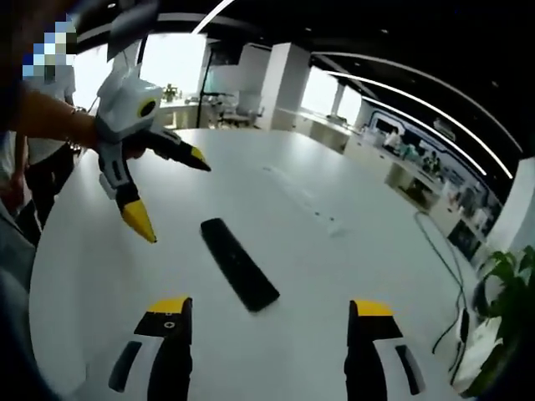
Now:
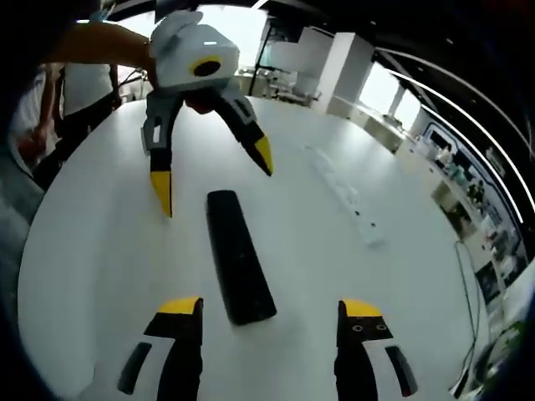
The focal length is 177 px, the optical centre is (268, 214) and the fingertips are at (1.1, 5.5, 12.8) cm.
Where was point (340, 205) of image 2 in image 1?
[300, 209]
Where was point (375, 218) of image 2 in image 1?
[334, 213]
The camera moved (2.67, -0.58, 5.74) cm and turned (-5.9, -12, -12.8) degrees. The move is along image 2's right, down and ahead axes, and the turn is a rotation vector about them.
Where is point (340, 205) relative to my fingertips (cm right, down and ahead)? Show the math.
In image 1: (300, 209)
Lens distortion: small
Without the rotation = (300, 209) rotated by (5.9, 12, 12.8) degrees = (343, 202)
Disparity in x = 343 − 340 = 3 px, too small to triangulate
Estimated depth ≈ 27.2 cm
Right of the camera ≈ 11.8 cm
Down from the camera ≈ -1.6 cm
From the fingertips = (right, down, depth) − fingertips = (11.8, -1.6, 27.2) − (1.1, 5.5, 12.8) = (10.7, -7.1, 14.4) cm
If I closed now, would that point be between the fingertips? no
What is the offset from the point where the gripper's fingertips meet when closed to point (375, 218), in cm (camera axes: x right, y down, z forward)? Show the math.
In image 1: (334, 213)
Lens distortion: too large to triangulate
Estimated depth ≈ 27.6 cm
Right of the camera ≈ 19.3 cm
Down from the camera ≈ 0.6 cm
From the fingertips = (right, down, depth) − fingertips = (19.3, 0.6, 27.6) − (1.1, 5.5, 12.8) = (18.2, -4.9, 14.8) cm
If I closed now, would that point be between the fingertips? no
